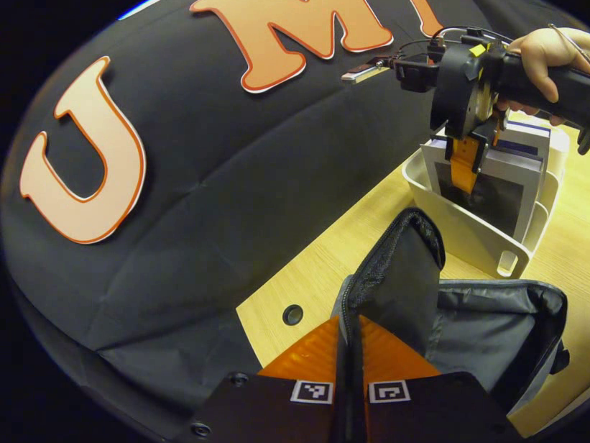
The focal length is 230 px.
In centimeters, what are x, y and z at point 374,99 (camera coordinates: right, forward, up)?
(16.2, 42.4, 31.3)

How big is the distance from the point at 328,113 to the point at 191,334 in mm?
709

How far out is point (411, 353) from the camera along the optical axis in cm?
8.1

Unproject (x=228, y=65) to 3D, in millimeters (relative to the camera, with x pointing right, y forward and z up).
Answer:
(-118, 265, 265)

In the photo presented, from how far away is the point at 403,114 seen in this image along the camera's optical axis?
0.487 m

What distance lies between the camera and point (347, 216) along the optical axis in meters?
0.585

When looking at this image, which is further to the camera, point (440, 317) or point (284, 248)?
point (284, 248)

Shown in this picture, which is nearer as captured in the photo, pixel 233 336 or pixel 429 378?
pixel 429 378

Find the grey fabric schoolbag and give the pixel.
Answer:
(496,329)

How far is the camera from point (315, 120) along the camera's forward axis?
15.50 inches

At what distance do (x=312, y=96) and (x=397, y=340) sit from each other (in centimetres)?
42.2

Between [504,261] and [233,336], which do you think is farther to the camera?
[233,336]

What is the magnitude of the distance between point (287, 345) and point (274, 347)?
39 mm

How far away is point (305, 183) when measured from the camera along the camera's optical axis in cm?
47.1

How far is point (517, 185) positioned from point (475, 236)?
11.9cm

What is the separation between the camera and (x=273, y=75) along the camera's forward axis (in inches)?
12.05

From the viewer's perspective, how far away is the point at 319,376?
0.074 meters

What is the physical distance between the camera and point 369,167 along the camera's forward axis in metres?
0.538
